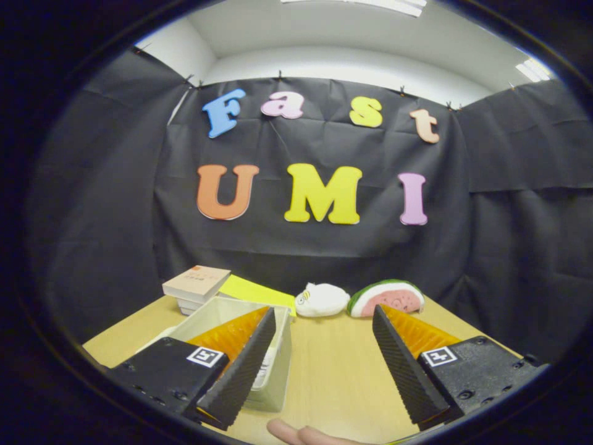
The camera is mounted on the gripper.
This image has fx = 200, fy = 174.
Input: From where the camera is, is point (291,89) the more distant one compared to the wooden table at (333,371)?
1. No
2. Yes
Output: 2.
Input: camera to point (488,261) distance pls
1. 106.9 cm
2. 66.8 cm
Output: 2.
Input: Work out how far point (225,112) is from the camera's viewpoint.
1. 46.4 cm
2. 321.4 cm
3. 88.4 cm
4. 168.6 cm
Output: 3.
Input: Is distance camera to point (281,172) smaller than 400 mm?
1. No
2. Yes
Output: 1.
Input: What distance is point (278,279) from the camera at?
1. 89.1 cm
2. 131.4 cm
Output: 1.
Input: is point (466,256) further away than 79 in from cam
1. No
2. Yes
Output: 1.
